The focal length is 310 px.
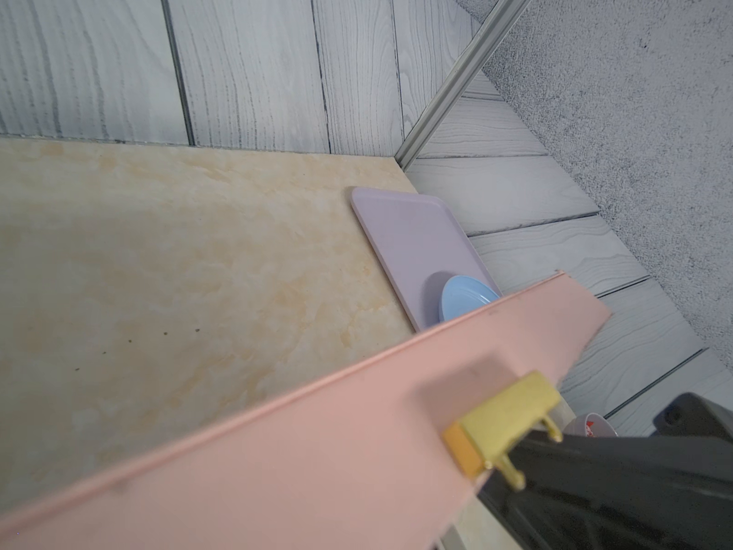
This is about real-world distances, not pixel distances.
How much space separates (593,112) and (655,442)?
22.42 inches

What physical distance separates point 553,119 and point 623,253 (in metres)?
0.239

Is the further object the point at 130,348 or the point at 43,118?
the point at 43,118

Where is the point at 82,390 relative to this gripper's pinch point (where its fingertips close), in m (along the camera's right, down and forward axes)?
(-0.190, 0.016, 0.112)

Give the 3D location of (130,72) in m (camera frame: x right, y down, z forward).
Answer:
(-0.207, -0.166, 0.286)

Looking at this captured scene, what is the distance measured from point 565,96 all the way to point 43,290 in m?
0.682

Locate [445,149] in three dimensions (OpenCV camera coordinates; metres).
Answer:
(0.164, -0.239, 0.642)

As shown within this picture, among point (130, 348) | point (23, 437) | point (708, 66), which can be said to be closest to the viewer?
point (23, 437)

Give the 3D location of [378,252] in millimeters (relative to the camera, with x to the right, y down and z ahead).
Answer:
(18, -28, 439)

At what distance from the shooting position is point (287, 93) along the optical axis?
1.322 feet

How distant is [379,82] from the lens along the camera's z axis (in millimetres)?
490

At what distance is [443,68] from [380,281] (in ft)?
1.283

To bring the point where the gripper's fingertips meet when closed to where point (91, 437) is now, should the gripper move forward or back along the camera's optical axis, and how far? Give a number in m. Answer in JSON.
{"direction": "forward", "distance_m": 0.102}

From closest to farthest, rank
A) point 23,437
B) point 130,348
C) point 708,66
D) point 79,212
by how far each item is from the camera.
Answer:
point 23,437, point 130,348, point 79,212, point 708,66

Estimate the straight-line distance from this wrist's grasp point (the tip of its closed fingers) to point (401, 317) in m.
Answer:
0.320

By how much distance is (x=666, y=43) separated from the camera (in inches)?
16.62

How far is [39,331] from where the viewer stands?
209 mm

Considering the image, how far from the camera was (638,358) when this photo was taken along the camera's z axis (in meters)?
0.512

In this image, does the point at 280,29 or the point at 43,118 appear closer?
the point at 43,118

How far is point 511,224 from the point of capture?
59.4 centimetres

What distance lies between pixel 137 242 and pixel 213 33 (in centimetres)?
20.1

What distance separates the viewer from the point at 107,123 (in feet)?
0.980

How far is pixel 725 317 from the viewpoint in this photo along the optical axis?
43.5cm

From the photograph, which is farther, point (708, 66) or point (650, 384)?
point (650, 384)

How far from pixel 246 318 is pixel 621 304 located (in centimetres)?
59.4

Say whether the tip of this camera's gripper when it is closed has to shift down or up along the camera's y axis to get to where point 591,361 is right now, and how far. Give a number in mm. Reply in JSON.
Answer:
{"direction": "down", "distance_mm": 97}

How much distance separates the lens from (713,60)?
1.305ft
